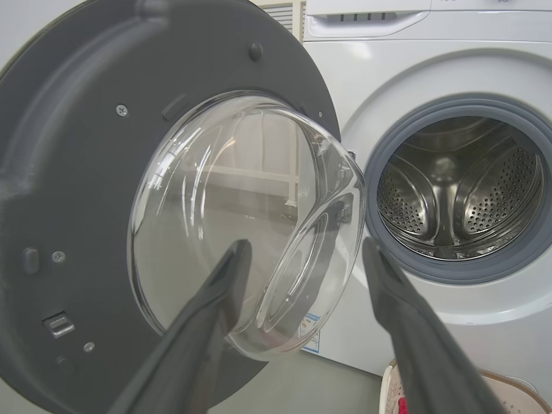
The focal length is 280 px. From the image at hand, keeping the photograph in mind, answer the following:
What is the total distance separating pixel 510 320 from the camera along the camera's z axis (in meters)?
0.461

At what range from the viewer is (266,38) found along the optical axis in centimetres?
30.1

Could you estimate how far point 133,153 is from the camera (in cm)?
22.1

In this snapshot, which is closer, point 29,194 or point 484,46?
point 29,194

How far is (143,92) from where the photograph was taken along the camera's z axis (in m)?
0.219

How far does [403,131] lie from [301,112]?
223 mm

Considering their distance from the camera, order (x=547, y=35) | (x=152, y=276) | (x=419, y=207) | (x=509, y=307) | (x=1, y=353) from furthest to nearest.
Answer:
(x=419, y=207)
(x=509, y=307)
(x=547, y=35)
(x=152, y=276)
(x=1, y=353)

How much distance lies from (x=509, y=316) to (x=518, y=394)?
15.8 cm

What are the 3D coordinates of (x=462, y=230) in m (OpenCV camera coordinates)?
(0.572, 0.073, 0.796)

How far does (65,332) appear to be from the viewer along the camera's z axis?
20.3 centimetres

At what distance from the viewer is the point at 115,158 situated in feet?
0.698

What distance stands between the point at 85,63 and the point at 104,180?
7.6cm

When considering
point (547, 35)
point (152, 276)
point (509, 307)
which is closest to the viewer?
point (152, 276)

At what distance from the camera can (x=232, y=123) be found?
27.7 centimetres

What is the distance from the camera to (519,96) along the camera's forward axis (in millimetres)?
392

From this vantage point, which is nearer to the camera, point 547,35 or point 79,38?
point 79,38

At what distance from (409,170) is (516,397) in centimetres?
61.4

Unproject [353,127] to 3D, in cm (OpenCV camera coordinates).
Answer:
(14.8, -14.9, 52.4)

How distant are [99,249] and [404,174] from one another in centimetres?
83.5

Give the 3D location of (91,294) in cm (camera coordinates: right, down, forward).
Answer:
(-13.5, 6.5, 21.4)

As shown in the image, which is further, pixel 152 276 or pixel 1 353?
pixel 152 276

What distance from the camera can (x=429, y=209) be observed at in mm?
837

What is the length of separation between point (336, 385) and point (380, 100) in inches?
25.55
